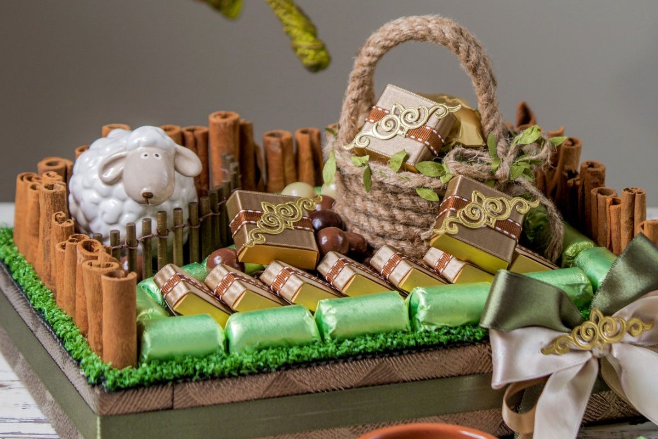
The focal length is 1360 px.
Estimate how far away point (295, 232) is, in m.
0.946
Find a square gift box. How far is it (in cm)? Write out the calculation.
Location: (480, 223)
Edge pixels: (441, 203), (515, 243)
Size in the image = sqrt((515 - 441)**2 + (243 - 203)**2) = 84 px
Real size ~ 5.6 cm
Depth = focal length * real size / size in the image = 1360 * 5.6 / 84 = 90.7 cm
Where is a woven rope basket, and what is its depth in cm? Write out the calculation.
Location: (388, 187)
Edge pixels: (398, 248), (440, 17)
Size in the image = sqrt((440 - 398)**2 + (248 - 17)**2) = 235 px
Real size ~ 16.5 cm
Depth = focal length * real size / size in the image = 1360 * 16.5 / 235 = 95.5 cm
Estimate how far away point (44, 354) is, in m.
0.894
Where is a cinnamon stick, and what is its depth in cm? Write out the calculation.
Location: (46, 213)
Edge pixels: (43, 283), (52, 183)
Size in the image = sqrt((52 - 43)**2 + (283 - 183)**2) = 100 px
Real size ~ 6.9 cm
Depth = focal length * real size / size in the image = 1360 * 6.9 / 100 = 93.8 cm
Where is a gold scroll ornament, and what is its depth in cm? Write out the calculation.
Location: (399, 123)
Edge pixels: (342, 147), (460, 105)
Size in the image = sqrt((460 - 342)**2 + (147 - 105)**2) = 125 px
Real size ~ 8.8 cm
Depth = focal length * real size / size in the image = 1360 * 8.8 / 125 = 95.7 cm
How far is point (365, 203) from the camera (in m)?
0.979
